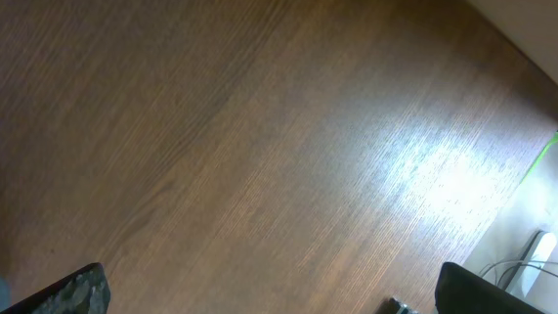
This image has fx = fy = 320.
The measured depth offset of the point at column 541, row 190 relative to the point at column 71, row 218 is 1.017 meters.
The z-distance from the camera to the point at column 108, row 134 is 0.346 meters.
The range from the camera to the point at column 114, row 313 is 0.365 meters.
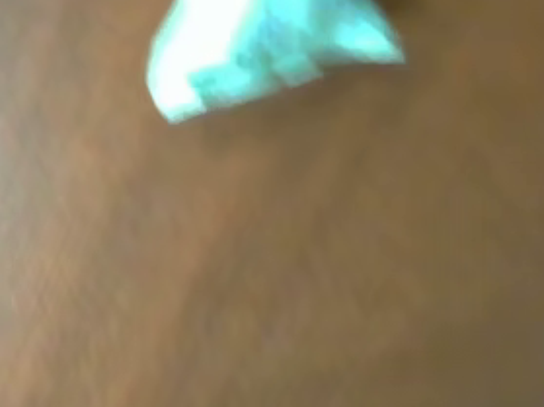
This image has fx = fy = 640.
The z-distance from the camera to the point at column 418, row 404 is 0.333 meters.
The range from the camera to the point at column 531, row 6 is 0.233 meters.
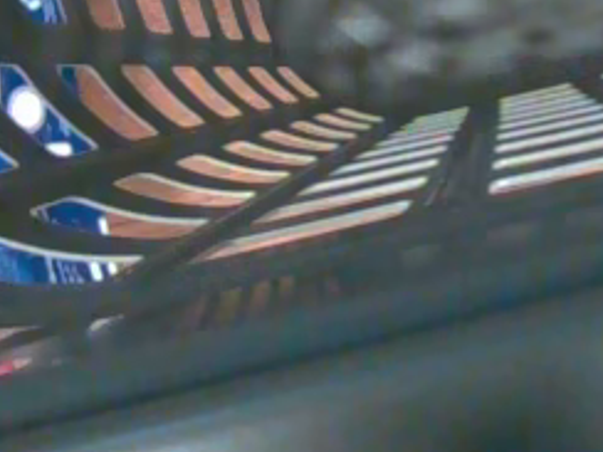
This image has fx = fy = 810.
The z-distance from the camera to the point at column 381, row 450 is 0.062 meters.
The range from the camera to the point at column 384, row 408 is 0.061 meters.
